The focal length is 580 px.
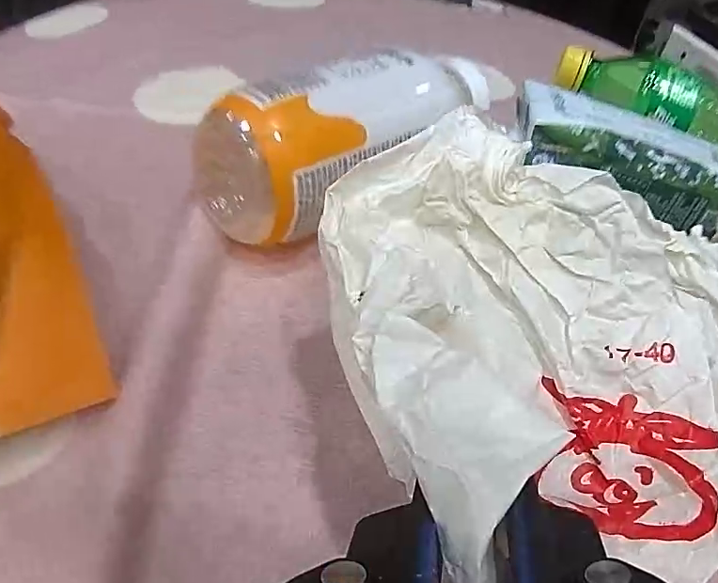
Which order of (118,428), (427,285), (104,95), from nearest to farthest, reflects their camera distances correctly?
(427,285)
(118,428)
(104,95)

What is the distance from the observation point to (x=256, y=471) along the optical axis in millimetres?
162

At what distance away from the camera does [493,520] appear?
90 millimetres

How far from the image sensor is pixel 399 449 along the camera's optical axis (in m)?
0.107

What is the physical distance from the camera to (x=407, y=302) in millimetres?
124

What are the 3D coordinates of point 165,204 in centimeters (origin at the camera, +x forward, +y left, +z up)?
(23.9, 8.5, 3.7)

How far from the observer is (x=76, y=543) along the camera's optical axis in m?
0.137

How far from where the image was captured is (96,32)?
1.204 ft

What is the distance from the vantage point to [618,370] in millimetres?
128

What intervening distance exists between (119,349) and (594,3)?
135.6cm

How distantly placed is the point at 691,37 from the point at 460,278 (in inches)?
30.07

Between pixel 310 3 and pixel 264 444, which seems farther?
pixel 310 3

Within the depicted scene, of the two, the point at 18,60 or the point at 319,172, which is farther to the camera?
the point at 18,60

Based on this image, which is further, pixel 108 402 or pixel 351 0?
pixel 351 0

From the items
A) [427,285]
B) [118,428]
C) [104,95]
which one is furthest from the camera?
[104,95]

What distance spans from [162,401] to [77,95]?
0.223 metres

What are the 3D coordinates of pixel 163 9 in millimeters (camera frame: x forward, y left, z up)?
(407, 167, 223)

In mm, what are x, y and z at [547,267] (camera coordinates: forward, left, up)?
(136, -46, 6)

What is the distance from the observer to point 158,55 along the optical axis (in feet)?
1.130

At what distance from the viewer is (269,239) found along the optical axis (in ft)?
0.691

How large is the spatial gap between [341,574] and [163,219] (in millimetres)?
186

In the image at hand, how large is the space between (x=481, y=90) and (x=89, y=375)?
216mm

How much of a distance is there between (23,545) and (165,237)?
0.425ft
